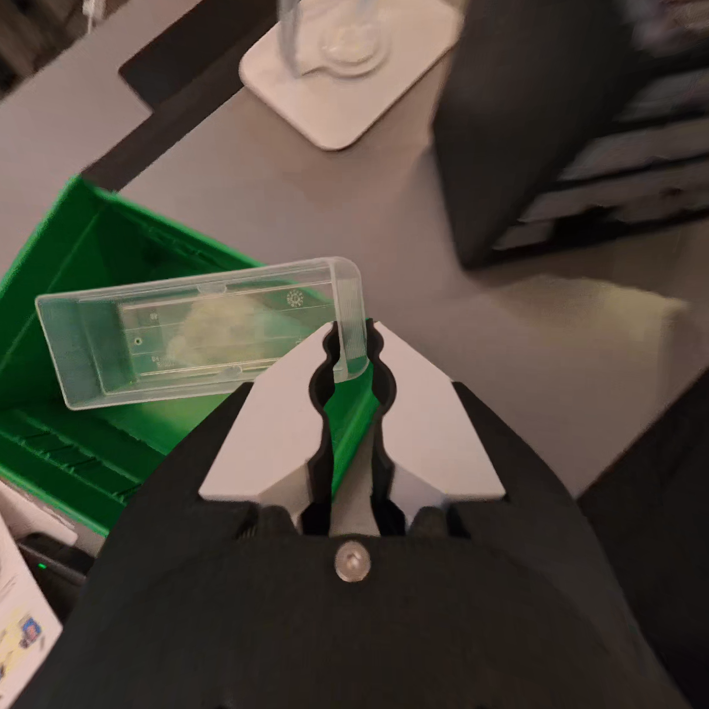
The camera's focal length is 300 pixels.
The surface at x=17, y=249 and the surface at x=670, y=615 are 0.77 m apart.
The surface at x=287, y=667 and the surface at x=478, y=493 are 0.04 m apart.
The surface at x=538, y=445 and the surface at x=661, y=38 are 0.29 m apart.
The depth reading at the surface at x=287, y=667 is 0.04 m.
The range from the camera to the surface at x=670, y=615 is 0.28 m.
